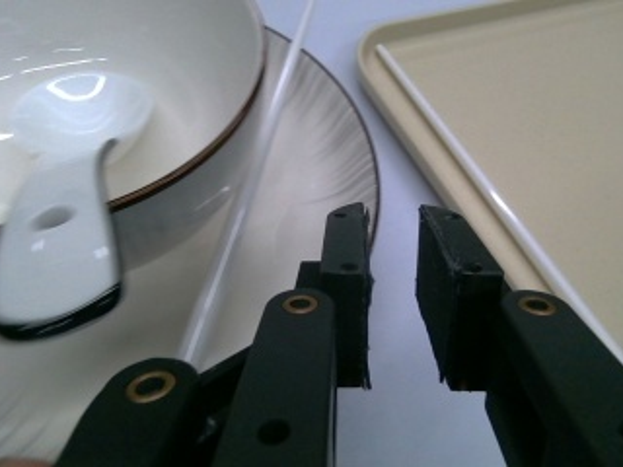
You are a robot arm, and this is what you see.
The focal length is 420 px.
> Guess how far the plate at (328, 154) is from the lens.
about 170 millimeters
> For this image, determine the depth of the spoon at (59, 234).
about 71 millimeters
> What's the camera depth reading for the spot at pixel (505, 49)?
about 239 millimeters
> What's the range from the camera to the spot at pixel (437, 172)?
about 182 millimeters
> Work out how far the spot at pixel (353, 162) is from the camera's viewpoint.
about 160 millimeters
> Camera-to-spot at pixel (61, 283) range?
about 64 millimeters
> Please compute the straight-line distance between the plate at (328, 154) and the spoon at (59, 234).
about 114 millimeters
